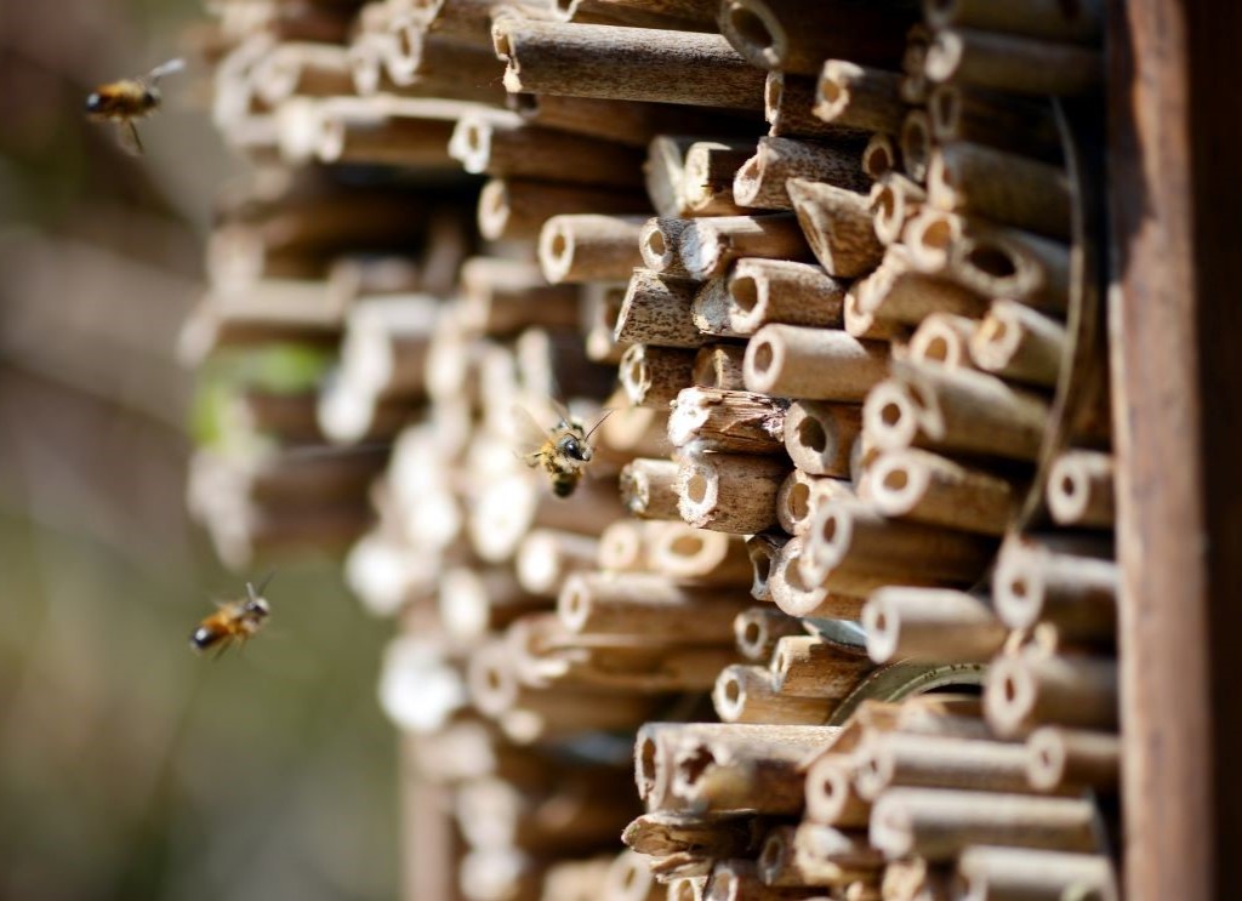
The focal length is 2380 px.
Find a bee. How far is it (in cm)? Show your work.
Location: (130, 102)
Edges: (100, 120), (183, 60)
Apparent span = √((183 - 100)² + (120 - 60)²) = 102 px
Physical span ≈ 1.2 cm
Depth = focal length · physical span / apparent span = 2380 · 1.2 / 102 = 28.0 cm
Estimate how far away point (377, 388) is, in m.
0.283
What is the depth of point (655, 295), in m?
0.202
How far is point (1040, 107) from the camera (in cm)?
18.5
